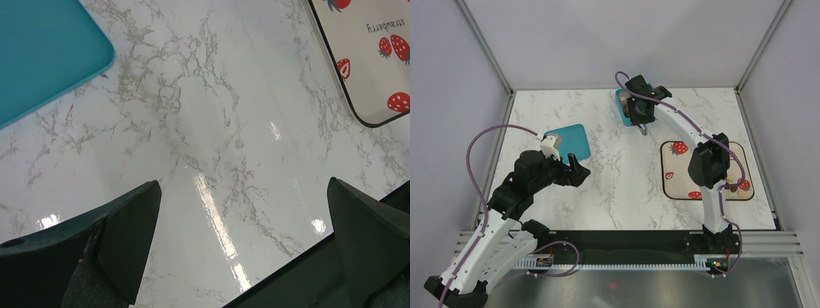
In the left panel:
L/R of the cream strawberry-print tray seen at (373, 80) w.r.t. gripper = right
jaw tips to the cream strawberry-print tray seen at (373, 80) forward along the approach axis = 13.0 inches
